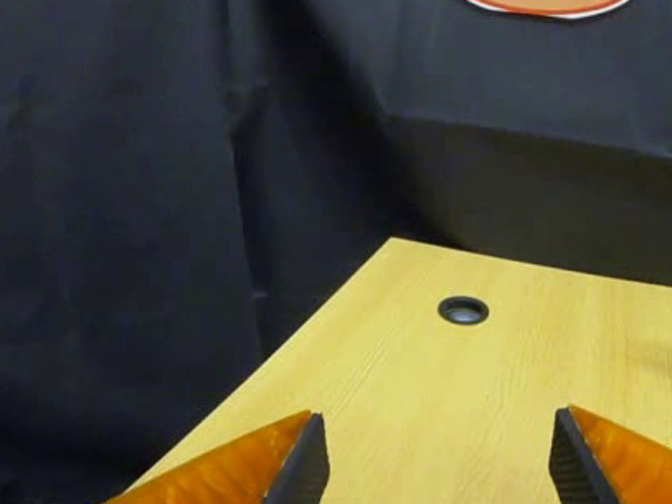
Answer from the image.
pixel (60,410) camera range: 625 mm
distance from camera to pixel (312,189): 642 mm
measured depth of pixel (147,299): 659 mm
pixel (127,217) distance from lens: 605 mm
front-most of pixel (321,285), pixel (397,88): Pixel (397,88)
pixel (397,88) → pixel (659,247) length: 342 mm
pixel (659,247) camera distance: 479 mm
